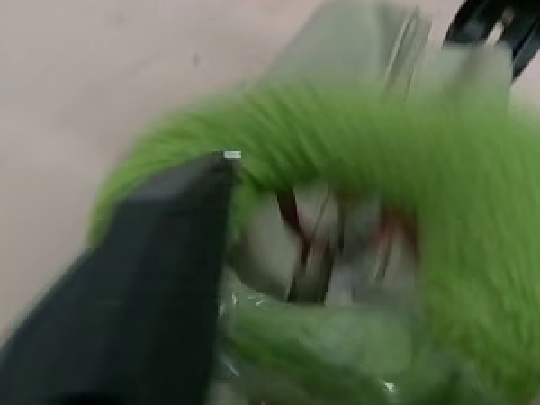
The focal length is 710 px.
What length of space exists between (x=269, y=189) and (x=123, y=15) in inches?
16.59

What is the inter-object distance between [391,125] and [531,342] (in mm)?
35

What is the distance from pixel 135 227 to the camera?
0.264 ft

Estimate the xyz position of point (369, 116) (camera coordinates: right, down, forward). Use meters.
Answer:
(0.015, -0.013, 0.102)

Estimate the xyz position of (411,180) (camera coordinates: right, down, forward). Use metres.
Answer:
(0.020, -0.003, 0.097)

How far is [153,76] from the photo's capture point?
1.444ft

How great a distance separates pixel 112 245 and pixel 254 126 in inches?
1.55

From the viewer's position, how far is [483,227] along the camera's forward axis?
0.090 metres

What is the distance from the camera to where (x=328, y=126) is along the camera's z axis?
105 mm

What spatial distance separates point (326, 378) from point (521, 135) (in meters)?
0.042

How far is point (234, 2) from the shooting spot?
54.4 cm

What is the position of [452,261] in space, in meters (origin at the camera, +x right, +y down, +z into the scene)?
(0.024, 0.008, 0.091)

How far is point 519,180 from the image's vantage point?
91mm

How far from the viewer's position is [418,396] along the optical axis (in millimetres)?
90

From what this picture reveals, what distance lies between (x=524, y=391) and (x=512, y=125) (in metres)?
0.035

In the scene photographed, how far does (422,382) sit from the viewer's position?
0.296 feet

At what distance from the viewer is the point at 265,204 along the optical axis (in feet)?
0.389
